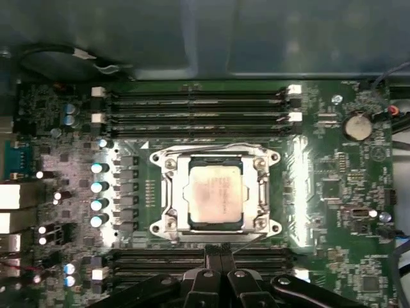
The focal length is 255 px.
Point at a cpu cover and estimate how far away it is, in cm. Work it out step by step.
Location: (217, 152)
Endpoints: (161, 193), (268, 192)
Size in pixels = sqrt((268 - 161)^2 + (193 - 192)^2) = 107 px
Actual size ≈ 8.3 cm
Distance = focal length * actual size / size in pixels = 255 * 8.3 / 107 = 19.8 cm
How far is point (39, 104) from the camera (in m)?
0.21
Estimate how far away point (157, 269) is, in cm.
19.6
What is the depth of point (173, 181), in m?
0.20
